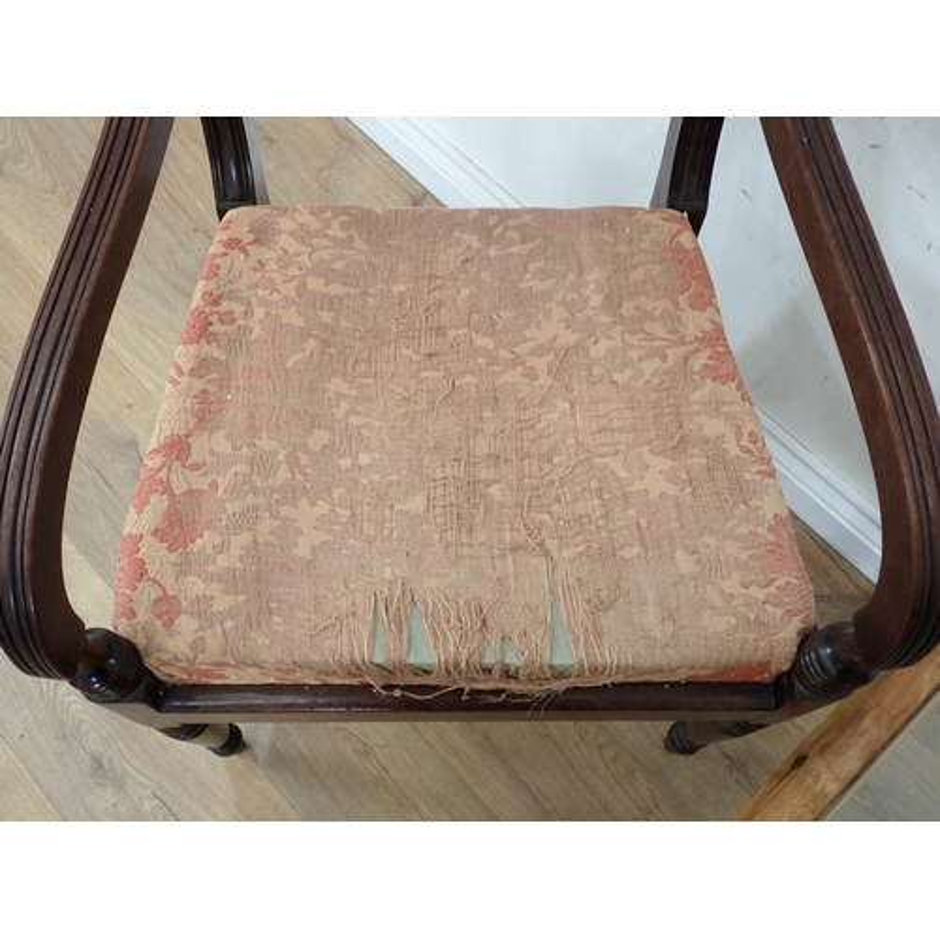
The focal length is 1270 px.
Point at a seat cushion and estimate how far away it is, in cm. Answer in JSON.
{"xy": [459, 461], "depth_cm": 88.3}
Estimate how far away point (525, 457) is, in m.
0.888
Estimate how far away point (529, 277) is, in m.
0.951
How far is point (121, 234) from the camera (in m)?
0.820
